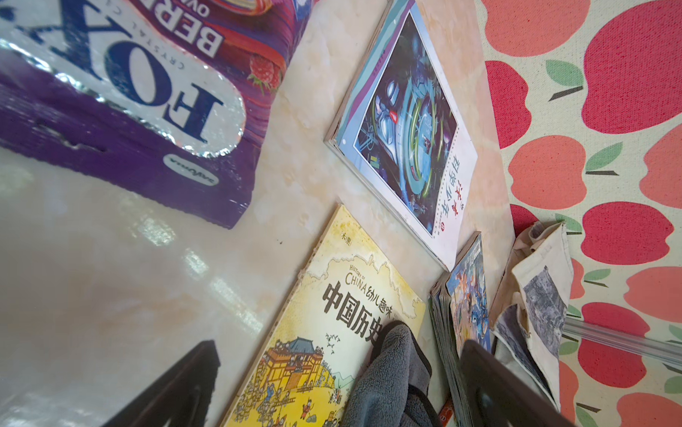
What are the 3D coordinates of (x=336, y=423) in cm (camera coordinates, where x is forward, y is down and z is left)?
(20.4, 15.7, 0.4)

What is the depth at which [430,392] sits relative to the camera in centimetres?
33.7

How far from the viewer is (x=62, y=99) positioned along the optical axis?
0.083 m

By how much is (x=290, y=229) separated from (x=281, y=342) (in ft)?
0.226

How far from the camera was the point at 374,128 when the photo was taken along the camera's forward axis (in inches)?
8.69

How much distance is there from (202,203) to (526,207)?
0.725 m

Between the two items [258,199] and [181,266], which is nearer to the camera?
[181,266]

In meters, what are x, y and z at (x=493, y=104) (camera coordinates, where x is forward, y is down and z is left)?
(0.509, -0.208, -0.310)

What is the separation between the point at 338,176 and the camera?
7.89 inches

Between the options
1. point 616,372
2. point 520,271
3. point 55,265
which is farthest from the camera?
point 616,372

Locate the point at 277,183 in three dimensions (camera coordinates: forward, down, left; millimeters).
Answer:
(162, -18, 41)

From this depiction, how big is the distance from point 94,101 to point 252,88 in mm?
59

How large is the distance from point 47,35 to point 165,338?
0.118 metres

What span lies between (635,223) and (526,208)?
0.184 meters

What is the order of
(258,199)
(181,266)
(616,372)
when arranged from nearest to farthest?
(181,266) → (258,199) → (616,372)

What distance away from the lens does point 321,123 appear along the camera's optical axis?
0.186 m

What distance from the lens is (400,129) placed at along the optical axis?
0.825ft

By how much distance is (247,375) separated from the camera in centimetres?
15.2

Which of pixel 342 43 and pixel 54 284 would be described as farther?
pixel 342 43

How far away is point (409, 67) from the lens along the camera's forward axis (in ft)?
0.841

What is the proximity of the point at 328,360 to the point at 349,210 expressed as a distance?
0.111 m

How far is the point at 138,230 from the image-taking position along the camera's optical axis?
113 mm

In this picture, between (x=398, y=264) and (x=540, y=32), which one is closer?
(x=398, y=264)
